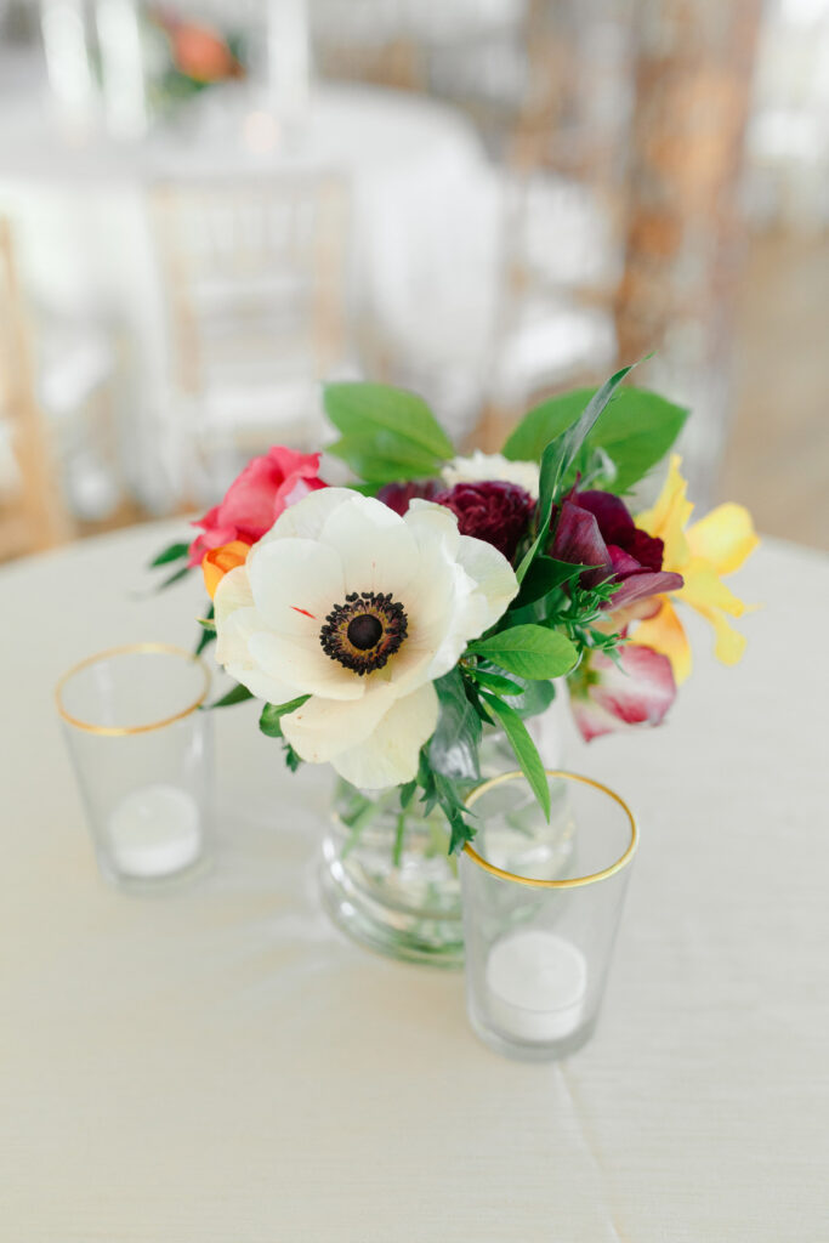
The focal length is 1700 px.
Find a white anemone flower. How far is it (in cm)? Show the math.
Pixel: (358, 624)
Endpoints: (294, 745), (427, 503)
Size in the image = √((427 - 294)² + (745 - 503)²) = 276 px
Real size ≈ 9.0 cm
Distance from the camera = focal length × real size / size in the image = 1700 × 9.0 / 276 = 55.4 cm
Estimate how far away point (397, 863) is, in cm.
68.0
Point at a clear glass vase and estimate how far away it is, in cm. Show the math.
Pixel: (418, 864)
Endpoints: (335, 921), (562, 760)
Size in the image = √((562 - 335)² + (921 - 760)²) = 278 px
Real size ≈ 11.2 cm
Distance from the camera = focal length × real size / size in the image = 1700 × 11.2 / 278 = 68.5 cm
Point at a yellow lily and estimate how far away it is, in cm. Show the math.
Pixel: (697, 571)
Endpoints: (680, 459), (682, 680)
Size in the image = √((682 - 680)² + (680 - 459)²) = 221 px
Real size ≈ 8.2 cm
Distance from the camera = focal length × real size / size in the image = 1700 × 8.2 / 221 = 63.1 cm
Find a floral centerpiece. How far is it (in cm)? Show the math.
Pixel: (455, 612)
Endpoints: (261, 726), (679, 472)
Size in the image = √((679 - 261)² + (726 - 472)²) = 489 px
Real size ≈ 16.5 cm
Distance from the camera = focal length × real size / size in the image = 1700 × 16.5 / 489 = 57.4 cm
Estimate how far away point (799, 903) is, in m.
0.710
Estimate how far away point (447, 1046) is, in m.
0.646
